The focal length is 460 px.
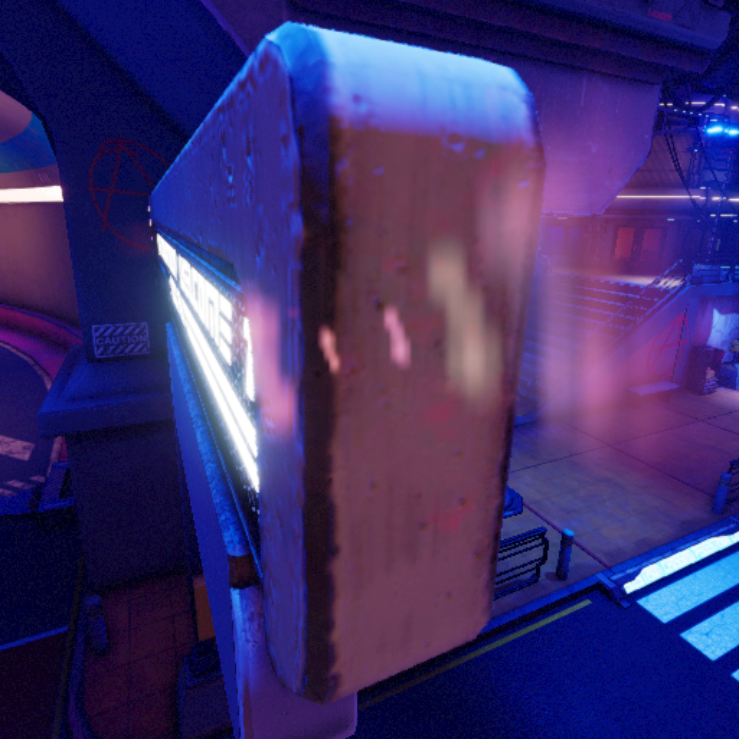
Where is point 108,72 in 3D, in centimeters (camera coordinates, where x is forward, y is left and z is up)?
(698, 416, 473)

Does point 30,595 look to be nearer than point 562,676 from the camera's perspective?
No

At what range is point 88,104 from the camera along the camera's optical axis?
22.9 feet

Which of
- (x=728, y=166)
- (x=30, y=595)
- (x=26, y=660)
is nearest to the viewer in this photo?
(x=26, y=660)

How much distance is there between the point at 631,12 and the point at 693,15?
824 mm

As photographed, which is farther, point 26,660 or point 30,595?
point 30,595

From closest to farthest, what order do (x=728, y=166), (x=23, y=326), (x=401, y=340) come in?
(x=401, y=340) < (x=728, y=166) < (x=23, y=326)

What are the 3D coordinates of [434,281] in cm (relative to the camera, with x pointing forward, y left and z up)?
(45, -6, 9)

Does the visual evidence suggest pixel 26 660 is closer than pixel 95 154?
No

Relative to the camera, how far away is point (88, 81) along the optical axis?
22.7 feet

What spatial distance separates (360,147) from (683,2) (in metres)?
5.54

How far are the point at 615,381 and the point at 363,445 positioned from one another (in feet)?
67.2

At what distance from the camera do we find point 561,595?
9.42 m

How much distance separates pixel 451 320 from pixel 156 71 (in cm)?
708

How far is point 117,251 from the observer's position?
7.79m

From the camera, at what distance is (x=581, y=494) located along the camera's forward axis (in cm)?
1277

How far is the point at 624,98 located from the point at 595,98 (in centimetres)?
47

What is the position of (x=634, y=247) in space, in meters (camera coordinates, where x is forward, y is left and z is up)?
(28.11, -16.09, 7.52)

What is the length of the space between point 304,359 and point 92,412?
8.70 meters

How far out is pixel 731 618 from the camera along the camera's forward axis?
9298 mm

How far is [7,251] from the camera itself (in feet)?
90.8

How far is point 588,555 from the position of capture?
34.6 ft

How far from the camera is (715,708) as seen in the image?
764cm
